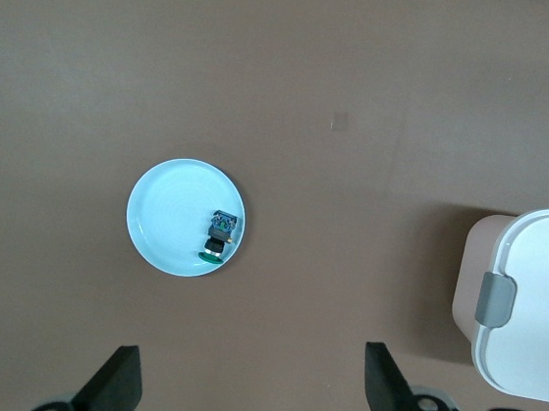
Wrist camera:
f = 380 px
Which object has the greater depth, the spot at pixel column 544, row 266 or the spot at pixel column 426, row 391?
the spot at pixel column 426, row 391
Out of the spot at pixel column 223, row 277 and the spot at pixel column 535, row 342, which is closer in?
the spot at pixel column 535, row 342
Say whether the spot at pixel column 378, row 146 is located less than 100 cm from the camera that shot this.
yes
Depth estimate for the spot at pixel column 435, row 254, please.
60.0 cm
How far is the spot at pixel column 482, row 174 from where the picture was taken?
58.3 cm
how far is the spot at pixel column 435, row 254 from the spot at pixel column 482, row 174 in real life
14.4 cm
